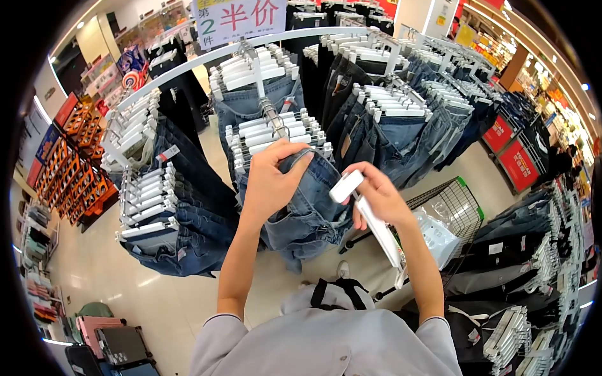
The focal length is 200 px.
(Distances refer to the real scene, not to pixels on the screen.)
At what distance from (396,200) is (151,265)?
0.883 metres

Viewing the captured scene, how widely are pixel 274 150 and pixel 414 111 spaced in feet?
2.402

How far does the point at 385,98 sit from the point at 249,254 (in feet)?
2.619

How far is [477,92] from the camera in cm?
88.9

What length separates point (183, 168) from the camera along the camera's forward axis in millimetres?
671

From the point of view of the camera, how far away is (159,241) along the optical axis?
0.563m

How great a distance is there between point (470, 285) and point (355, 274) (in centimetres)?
92.9

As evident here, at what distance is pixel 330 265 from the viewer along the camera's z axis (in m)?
1.539

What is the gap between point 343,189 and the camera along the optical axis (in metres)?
0.303

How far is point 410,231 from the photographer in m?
0.312

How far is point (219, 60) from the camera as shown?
65.6 centimetres

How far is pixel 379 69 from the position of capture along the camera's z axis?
0.718 metres

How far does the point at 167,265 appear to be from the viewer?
2.136 ft

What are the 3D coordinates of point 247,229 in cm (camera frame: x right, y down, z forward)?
(-8.0, 6.0, 27.5)

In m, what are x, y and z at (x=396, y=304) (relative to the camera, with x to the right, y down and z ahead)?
(0.730, 0.892, 1.166)

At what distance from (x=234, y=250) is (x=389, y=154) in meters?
0.789

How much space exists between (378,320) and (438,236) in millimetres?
1034

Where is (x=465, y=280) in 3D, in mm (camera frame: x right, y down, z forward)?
(1120, 613, 860)
